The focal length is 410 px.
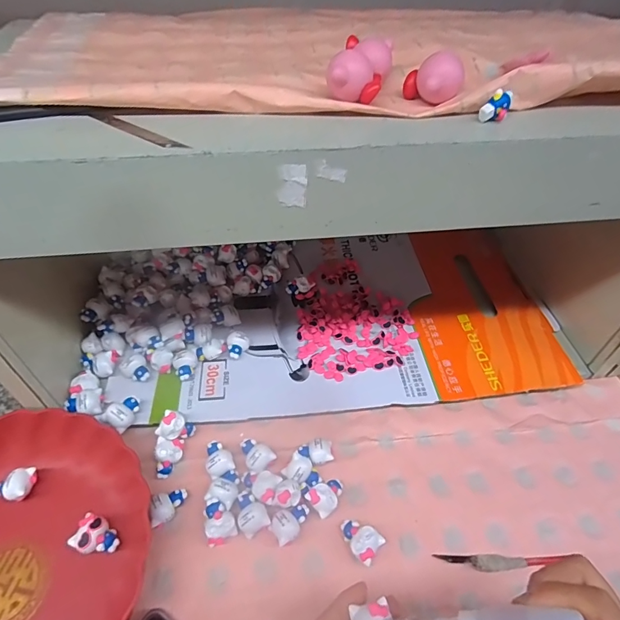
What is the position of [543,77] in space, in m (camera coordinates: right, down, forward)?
(0.144, -0.143, 0.251)

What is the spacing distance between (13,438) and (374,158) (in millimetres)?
384

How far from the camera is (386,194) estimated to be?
249 millimetres

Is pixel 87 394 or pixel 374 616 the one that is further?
pixel 87 394

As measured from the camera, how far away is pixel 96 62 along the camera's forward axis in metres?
0.30

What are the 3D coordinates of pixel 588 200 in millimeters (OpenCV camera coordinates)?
(191, -75, 278)

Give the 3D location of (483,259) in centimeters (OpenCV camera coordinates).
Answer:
(23.9, -6.9, 56.1)

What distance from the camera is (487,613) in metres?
0.23

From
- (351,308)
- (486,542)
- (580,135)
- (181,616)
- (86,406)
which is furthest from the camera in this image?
(351,308)

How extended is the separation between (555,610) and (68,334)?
44.5 centimetres

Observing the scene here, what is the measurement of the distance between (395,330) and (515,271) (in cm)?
20.8

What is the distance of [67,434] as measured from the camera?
36.2cm

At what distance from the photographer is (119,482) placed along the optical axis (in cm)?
34.8

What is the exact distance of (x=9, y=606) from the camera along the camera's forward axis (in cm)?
30.6

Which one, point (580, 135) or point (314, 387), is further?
point (314, 387)

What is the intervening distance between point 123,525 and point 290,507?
0.452 ft

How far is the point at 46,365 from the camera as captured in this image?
0.37m

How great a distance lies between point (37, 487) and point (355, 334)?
0.34 metres

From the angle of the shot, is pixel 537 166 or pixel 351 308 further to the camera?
pixel 351 308

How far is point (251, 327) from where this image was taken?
1.579 ft

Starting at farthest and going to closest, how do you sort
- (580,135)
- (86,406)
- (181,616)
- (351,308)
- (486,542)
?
1. (351,308)
2. (86,406)
3. (486,542)
4. (181,616)
5. (580,135)

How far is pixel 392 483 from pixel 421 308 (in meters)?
0.23

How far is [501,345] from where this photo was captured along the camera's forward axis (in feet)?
1.52
